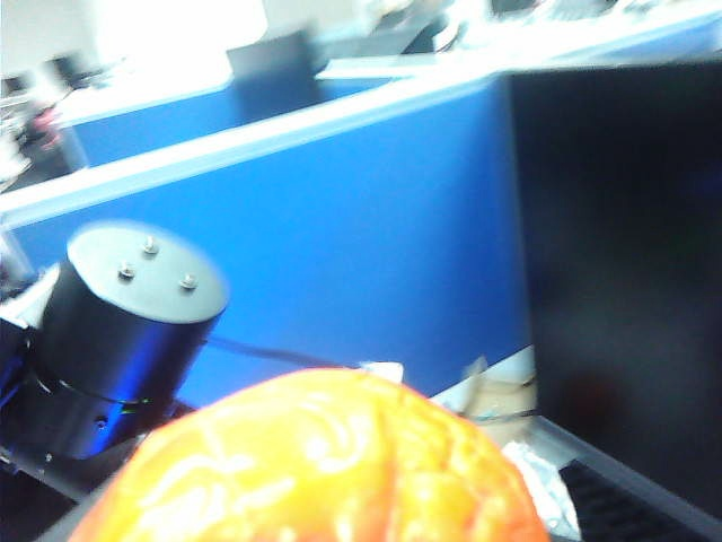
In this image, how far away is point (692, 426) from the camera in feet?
1.202

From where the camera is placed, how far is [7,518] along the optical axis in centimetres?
113.0

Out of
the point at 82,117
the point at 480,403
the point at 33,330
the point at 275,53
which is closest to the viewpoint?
the point at 33,330

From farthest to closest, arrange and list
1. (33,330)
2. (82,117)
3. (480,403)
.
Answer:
1. (82,117)
2. (480,403)
3. (33,330)

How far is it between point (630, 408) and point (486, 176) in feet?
1.301

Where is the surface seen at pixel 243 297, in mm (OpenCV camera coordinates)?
(-148, 33, 610)

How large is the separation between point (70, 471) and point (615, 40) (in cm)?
82.6

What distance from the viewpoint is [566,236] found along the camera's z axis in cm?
39.0

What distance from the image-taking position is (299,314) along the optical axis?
2.140 feet

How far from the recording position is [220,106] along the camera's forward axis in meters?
1.597

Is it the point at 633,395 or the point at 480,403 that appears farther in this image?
the point at 480,403

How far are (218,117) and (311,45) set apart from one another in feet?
2.721

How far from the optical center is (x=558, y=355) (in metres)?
0.450

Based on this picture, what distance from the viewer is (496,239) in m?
0.767

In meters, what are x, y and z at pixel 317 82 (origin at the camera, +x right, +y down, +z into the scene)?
(-0.090, -0.336, 0.928)

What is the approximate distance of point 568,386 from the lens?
459 mm

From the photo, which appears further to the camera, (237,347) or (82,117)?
(82,117)

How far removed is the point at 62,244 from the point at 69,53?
477.9 centimetres

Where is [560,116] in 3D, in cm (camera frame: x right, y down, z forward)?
(13.3, -10.5, 35.5)

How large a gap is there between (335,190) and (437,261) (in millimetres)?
192

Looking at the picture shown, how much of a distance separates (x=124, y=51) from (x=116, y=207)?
14.479 feet

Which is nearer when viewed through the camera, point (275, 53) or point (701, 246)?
point (701, 246)

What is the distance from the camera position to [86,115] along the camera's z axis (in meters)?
1.501
